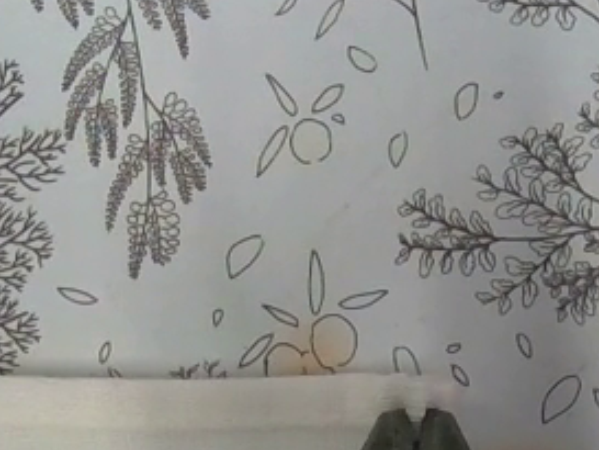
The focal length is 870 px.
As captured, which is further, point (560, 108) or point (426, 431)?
point (560, 108)

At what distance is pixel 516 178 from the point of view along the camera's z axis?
154 mm

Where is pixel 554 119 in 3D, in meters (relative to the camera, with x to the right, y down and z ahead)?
(0.046, -0.019, 0.155)

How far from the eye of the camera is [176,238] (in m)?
0.164

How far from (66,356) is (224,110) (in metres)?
0.054

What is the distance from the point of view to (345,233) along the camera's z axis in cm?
15.8

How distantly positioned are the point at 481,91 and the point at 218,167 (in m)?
0.050

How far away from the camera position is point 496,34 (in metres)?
0.159

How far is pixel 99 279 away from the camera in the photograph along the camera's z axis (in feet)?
0.541

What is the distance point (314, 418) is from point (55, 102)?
7.6cm

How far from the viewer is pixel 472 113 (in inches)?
6.20

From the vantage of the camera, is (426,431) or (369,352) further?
(369,352)

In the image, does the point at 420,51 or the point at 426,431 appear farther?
the point at 420,51

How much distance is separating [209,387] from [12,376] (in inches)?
1.45

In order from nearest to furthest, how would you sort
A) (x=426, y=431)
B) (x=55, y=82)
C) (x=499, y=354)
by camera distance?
(x=426, y=431) < (x=499, y=354) < (x=55, y=82)

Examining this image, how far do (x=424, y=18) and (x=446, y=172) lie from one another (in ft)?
0.095

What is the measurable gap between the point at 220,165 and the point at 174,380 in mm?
40

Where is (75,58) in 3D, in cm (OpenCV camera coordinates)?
(-4.1, -3.1, 17.2)

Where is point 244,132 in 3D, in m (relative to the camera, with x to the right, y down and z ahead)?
(-0.010, -0.017, 0.164)

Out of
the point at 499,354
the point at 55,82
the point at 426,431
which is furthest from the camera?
the point at 55,82

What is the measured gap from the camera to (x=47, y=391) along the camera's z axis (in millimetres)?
163

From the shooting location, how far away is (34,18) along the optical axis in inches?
6.90

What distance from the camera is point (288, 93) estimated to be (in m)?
0.164
